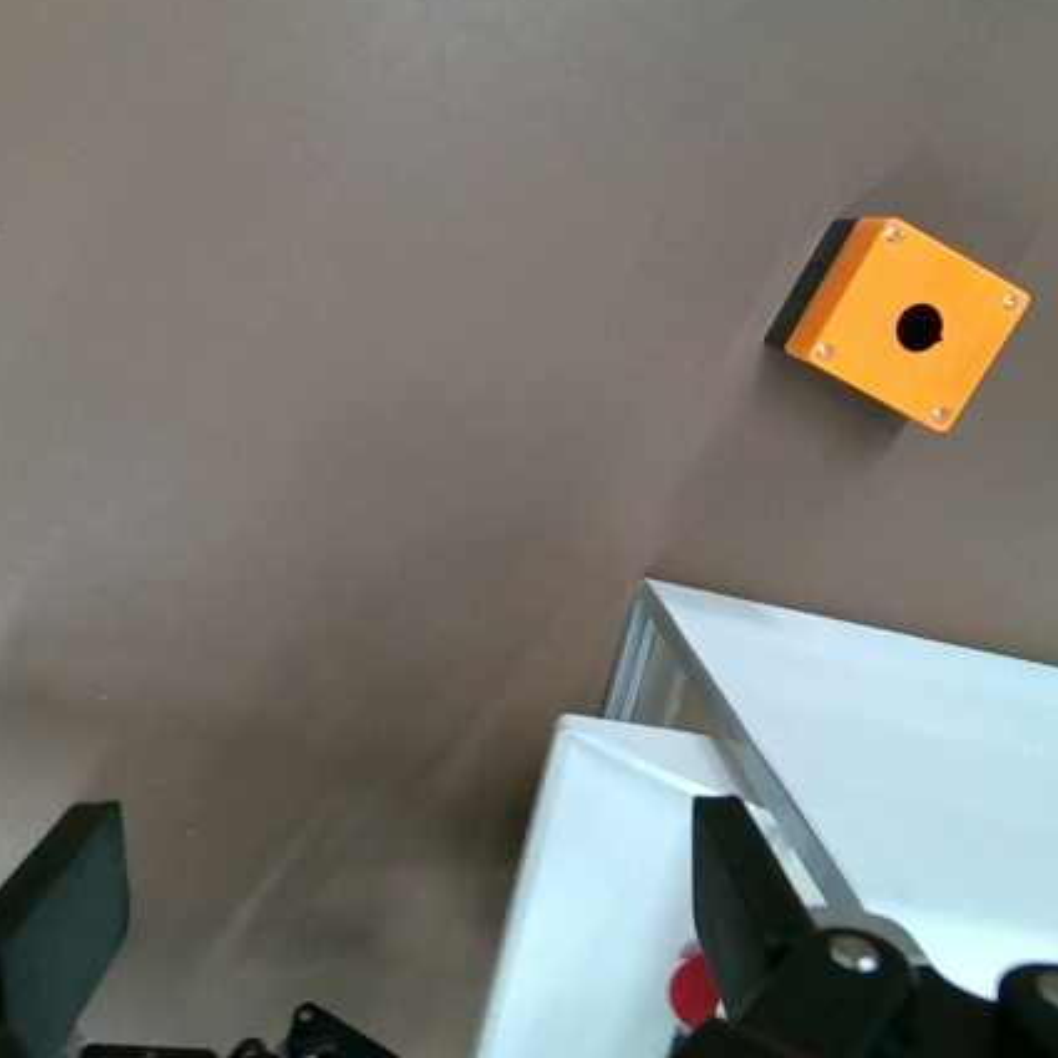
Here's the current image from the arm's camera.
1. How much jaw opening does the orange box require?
9.5 cm
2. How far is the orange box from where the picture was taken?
42.8 cm
